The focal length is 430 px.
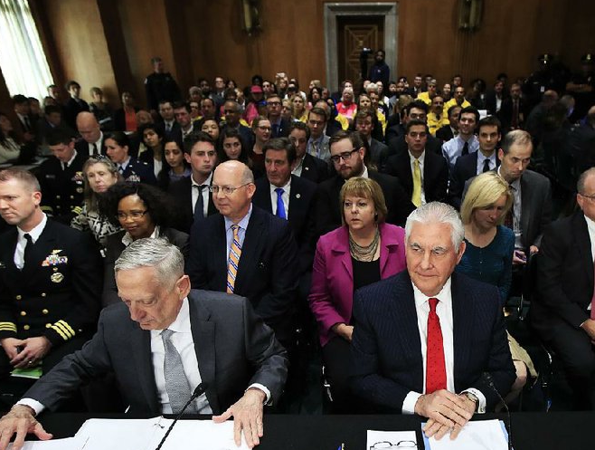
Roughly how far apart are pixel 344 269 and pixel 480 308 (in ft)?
3.21

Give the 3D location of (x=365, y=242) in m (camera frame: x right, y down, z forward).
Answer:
(0.42, 0.11, 2.67)

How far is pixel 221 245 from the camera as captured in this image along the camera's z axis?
2.81m

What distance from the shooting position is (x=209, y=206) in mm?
3884

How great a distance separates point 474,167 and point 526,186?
927mm

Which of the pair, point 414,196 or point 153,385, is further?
point 414,196

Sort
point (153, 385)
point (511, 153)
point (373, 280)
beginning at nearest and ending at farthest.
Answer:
point (153, 385)
point (373, 280)
point (511, 153)

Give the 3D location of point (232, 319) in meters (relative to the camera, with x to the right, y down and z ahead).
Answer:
(-0.28, 0.40, 1.80)

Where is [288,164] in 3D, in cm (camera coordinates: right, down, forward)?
(-8, -53, 377)

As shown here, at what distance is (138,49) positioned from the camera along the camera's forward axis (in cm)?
1088

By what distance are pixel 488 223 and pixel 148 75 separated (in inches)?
404

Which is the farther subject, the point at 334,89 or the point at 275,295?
the point at 334,89

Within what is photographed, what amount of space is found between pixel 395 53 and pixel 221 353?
12.4 metres

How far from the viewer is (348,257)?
8.67 ft

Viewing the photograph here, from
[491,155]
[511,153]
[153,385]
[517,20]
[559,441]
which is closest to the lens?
[559,441]

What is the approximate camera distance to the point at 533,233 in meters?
3.59

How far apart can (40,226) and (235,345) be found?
5.53ft

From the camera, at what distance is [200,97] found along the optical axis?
335 inches

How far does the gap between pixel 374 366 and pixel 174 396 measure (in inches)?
34.0

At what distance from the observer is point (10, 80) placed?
28.5ft

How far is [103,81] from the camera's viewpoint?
10056 millimetres

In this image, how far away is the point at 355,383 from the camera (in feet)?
6.09

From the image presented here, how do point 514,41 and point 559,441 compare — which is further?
point 514,41
